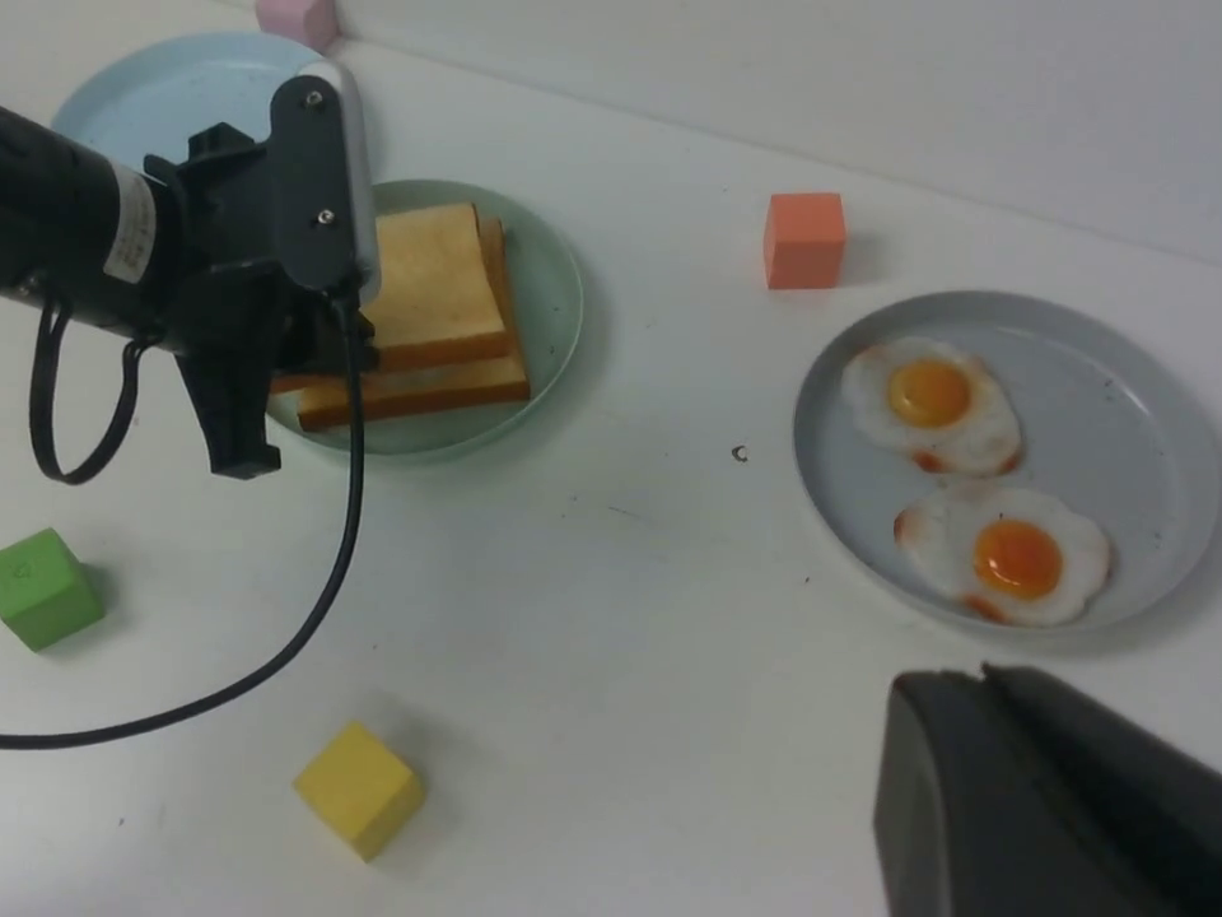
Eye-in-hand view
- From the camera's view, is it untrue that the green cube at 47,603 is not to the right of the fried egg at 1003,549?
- No.
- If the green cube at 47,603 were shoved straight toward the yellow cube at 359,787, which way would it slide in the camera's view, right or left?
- Right.
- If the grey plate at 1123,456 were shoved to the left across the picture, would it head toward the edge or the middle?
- The middle.
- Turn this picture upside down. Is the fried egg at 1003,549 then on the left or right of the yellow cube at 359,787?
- Left.
